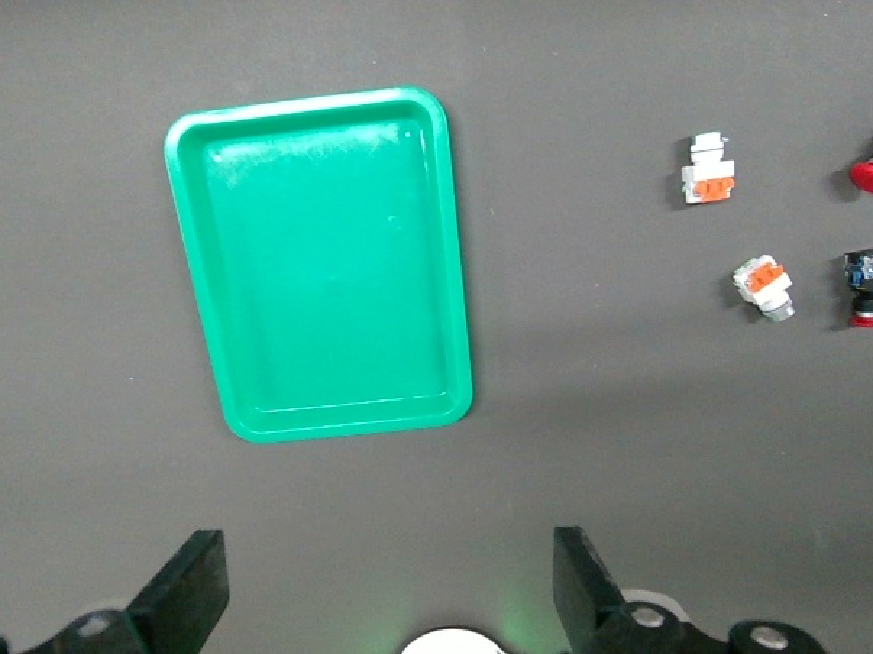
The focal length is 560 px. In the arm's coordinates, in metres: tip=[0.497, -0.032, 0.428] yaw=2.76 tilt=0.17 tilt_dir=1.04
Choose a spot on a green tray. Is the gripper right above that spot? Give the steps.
Green tray: pixel (322, 259)
Where the gripper would land: (427, 306)
Error right in the image ~ -0.105 m
Error up in the image ~ 0.050 m
Image right, in the arm's axes = (cos(yaw), sin(yaw)) = (cos(2.76), sin(2.76)) = (-0.928, 0.372)
Image up, in the arm's axes = (-sin(yaw), cos(yaw)) = (-0.372, -0.928)
Move = error right * image right + error up * image up = -0.105 * (-0.928, 0.372) + 0.050 * (-0.372, -0.928) = (0.079, -0.085) m
Goal = tip + move = (0.497, -0.032) + (0.079, -0.085) = (0.576, -0.117) m
Length of the move = sqrt(0.079**2 + (-0.085)**2) = 0.116 m
Lined up (within 0.02 m)? 0.116 >= 0.02, so no
